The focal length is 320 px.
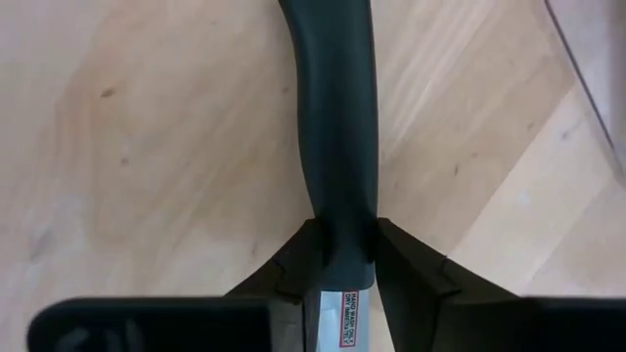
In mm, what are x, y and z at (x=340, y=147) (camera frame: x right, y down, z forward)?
(8, -9, 93)

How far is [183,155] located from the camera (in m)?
0.102

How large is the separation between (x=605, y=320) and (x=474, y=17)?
0.364ft

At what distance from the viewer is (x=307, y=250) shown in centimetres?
7.9

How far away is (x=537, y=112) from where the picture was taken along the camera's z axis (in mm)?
130

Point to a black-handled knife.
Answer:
[336,116]

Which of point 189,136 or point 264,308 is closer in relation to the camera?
point 264,308

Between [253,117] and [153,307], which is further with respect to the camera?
[253,117]

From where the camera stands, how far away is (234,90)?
0.100 metres

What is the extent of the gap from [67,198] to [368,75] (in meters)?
0.099

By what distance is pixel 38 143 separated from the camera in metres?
0.091

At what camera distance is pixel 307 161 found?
0.097 meters

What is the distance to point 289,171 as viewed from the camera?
11.1 cm

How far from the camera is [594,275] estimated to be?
165 mm

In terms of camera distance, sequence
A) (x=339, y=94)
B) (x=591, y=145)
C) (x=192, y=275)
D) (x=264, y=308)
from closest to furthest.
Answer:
(x=264, y=308) → (x=339, y=94) → (x=192, y=275) → (x=591, y=145)

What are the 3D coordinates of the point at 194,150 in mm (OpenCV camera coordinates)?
(-39, -9, 102)

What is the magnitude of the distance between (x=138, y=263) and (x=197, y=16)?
3.25 inches

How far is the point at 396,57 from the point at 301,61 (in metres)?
0.039
